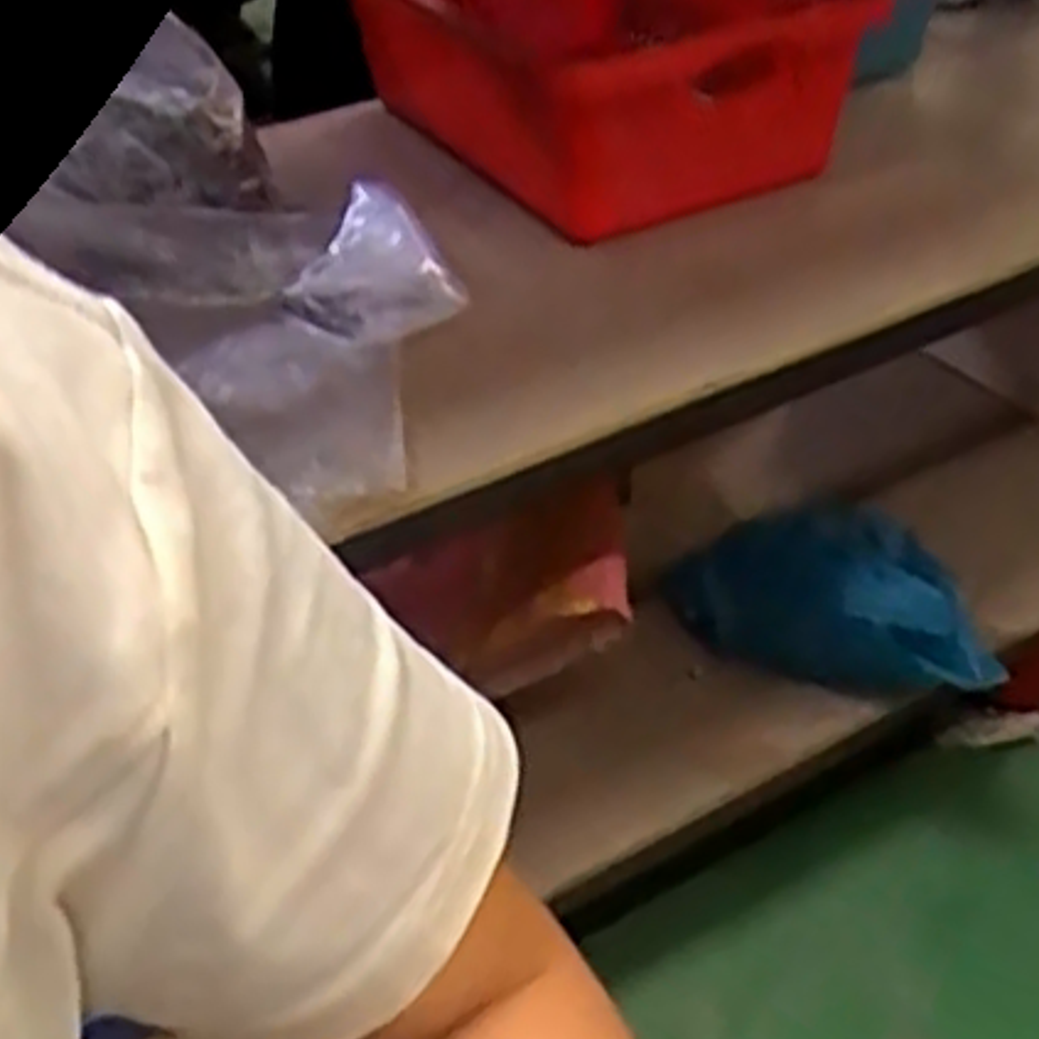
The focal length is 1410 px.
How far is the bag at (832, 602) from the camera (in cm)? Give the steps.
Endpoints: (660, 588), (1006, 673)
Actual size ≈ 30.9 cm
Size in pixels = √((1006 - 660)² + (673 - 588)²) = 356 px
Distance from the camera = focal length · actual size / size in pixels = 1410 · 30.9 / 356 = 122.4 cm
